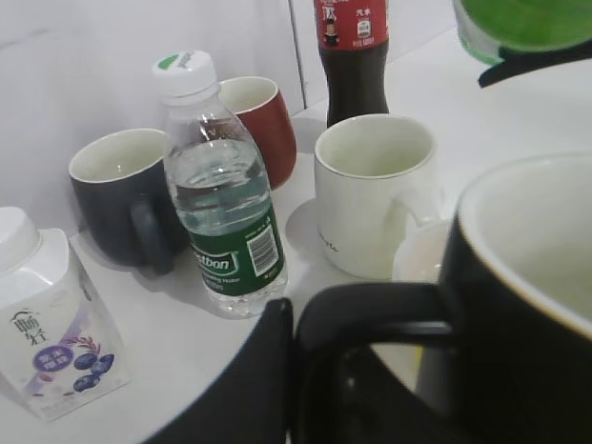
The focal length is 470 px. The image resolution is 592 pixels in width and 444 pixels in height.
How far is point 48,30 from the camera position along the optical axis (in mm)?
355

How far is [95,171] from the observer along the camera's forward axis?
14.49 inches

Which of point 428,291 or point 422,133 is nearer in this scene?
point 428,291

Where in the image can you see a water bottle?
[222,196]

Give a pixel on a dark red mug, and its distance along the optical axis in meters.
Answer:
(266, 125), 0.398 meters

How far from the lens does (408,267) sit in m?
0.24

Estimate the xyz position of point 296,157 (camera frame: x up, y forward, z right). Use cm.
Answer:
(6.6, 47.6, 0.1)

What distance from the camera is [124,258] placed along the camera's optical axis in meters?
0.36

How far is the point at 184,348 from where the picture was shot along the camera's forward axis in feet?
1.02

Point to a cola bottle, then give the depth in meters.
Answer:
(351, 53), 0.383 meters

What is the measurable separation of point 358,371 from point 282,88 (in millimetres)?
481

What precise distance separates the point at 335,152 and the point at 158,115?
0.20 m

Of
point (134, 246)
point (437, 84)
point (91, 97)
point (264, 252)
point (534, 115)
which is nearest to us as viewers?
point (264, 252)

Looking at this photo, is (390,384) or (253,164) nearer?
(390,384)

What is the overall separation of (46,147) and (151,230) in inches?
5.69

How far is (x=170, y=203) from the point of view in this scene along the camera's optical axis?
1.119ft

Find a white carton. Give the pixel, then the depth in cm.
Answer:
[36,321], 24.4 cm

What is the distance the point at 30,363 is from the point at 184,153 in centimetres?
14.0

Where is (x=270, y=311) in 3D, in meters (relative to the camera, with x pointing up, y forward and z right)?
(-0.021, 0.110, -0.006)

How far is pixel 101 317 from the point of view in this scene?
276mm

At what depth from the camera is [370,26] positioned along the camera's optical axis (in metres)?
0.37
